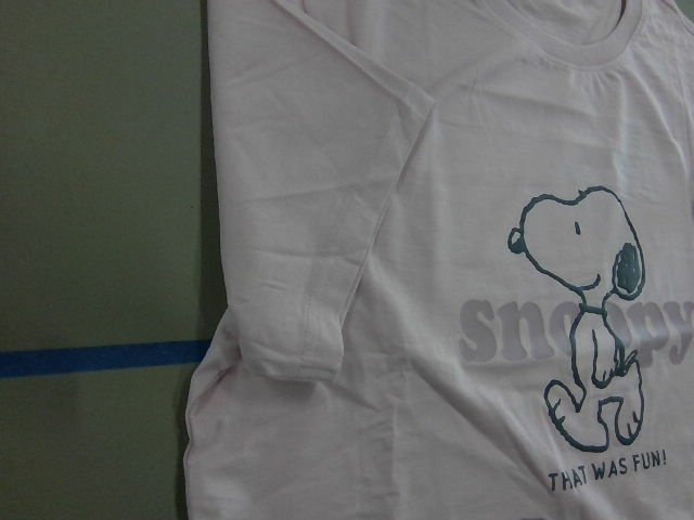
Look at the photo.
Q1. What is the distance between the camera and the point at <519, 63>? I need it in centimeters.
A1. 33cm

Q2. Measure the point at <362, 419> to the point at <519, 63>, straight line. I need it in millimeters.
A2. 249mm

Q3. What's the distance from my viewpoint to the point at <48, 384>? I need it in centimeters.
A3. 20cm

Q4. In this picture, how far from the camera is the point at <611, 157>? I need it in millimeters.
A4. 355mm

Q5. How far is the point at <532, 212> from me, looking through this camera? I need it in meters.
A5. 0.32m

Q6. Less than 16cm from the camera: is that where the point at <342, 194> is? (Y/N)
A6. N

